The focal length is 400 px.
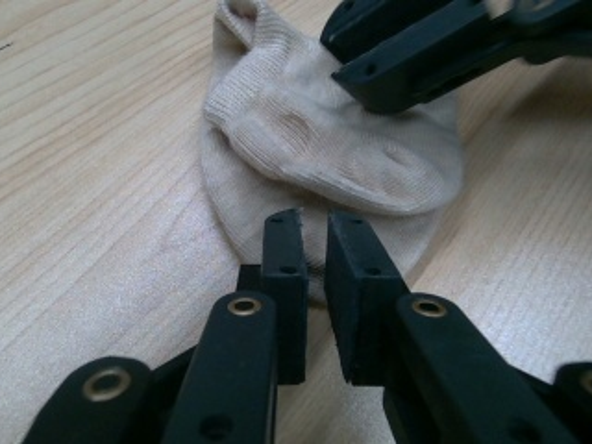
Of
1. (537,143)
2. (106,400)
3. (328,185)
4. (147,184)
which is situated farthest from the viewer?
(537,143)

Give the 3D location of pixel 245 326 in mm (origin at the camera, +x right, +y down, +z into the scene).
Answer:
(-8, 16, 63)

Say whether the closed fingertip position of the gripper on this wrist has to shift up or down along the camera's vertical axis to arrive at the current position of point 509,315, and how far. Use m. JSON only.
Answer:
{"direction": "down", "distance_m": 0.019}

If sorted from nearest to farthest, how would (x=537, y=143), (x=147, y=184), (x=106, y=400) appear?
1. (x=106, y=400)
2. (x=147, y=184)
3. (x=537, y=143)

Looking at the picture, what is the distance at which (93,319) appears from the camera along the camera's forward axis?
10.4 centimetres

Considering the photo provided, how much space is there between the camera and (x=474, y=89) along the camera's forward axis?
15.7 centimetres

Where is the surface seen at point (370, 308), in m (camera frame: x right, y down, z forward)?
(0.013, 0.016, 0.073)

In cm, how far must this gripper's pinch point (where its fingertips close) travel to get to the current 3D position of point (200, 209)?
3.4

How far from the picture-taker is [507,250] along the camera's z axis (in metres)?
0.13

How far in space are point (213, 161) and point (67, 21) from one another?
0.10 meters

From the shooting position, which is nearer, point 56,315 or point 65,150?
point 56,315

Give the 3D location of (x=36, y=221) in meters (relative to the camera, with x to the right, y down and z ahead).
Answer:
(-0.078, 0.000, 0.115)

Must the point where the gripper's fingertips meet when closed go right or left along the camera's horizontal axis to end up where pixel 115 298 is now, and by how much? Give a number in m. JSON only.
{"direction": "left", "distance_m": 0.053}

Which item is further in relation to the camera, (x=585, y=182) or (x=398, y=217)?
(x=585, y=182)

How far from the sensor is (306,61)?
0.395ft

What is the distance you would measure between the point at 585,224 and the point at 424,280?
0.207 ft

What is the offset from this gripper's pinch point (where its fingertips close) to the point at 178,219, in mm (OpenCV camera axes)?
(-39, -8, 6)

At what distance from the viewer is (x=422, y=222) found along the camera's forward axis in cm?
10.8

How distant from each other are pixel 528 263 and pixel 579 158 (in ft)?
0.17

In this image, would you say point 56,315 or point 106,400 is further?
point 56,315

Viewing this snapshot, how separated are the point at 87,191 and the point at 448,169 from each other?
4.20 inches

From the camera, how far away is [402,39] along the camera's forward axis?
104 mm

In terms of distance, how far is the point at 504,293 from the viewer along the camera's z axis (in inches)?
4.69

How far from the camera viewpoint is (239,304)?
2.74 inches

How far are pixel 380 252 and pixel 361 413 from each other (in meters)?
0.05

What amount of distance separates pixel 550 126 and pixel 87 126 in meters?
0.17

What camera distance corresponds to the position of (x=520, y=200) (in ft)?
0.44
